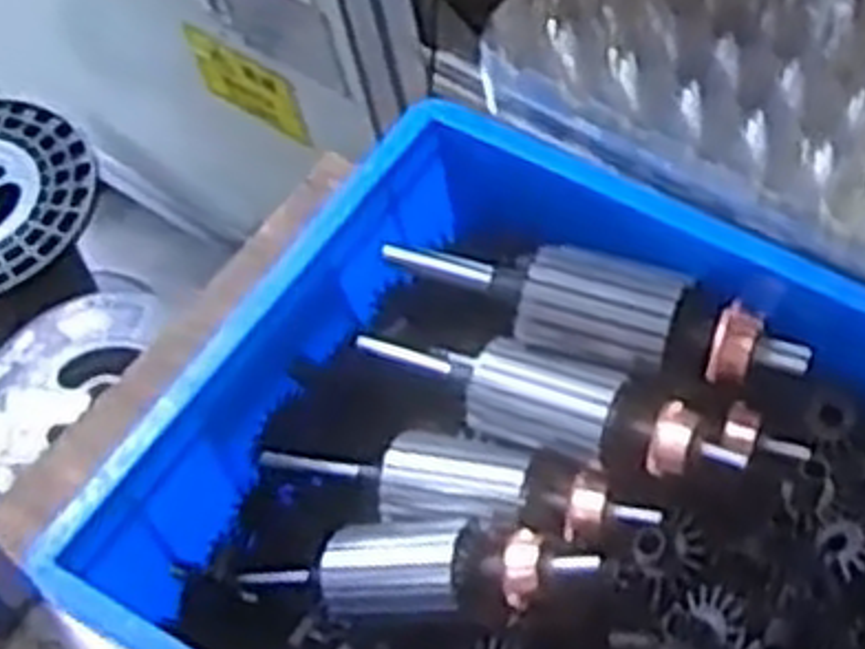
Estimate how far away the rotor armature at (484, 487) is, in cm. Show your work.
Opposite edges: (259, 464), (662, 512)
Actual size ≈ 22.2 cm
Size in pixels = √((662 − 259)² + (512 − 464)²) = 406 px
Focal length ≈ 1450 px
Distance = focal length × actual size / size in pixels = 1450 × 22.2 / 406 = 79.3 cm
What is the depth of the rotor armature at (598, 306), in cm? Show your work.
Opposite edges: (383, 252), (813, 360)
Actual size ≈ 23.3 cm
Size in pixels = √((813 − 383)² + (360 − 252)²) = 443 px
Distance = focal length × actual size / size in pixels = 1450 × 23.3 / 443 = 76.3 cm
